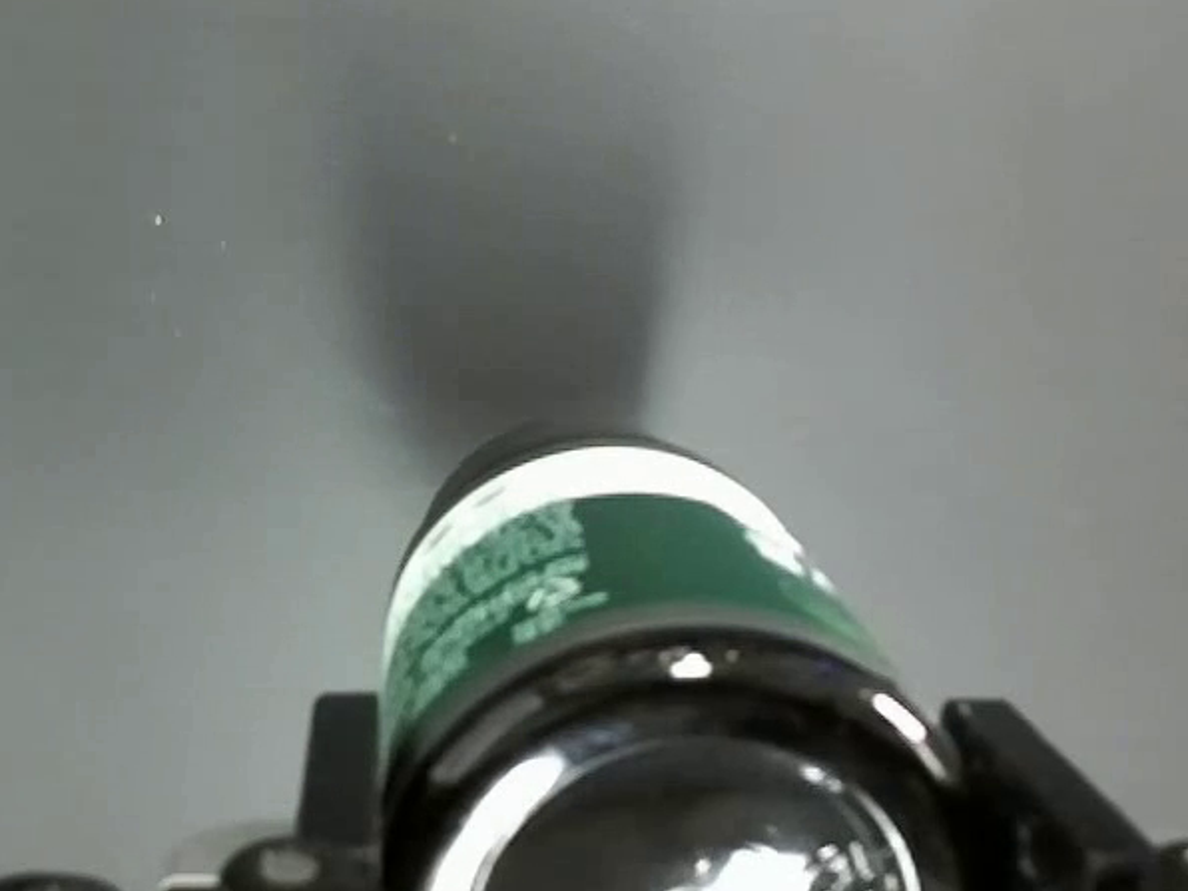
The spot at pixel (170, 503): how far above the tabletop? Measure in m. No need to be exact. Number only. 0.00
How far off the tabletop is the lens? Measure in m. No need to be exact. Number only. 0.30
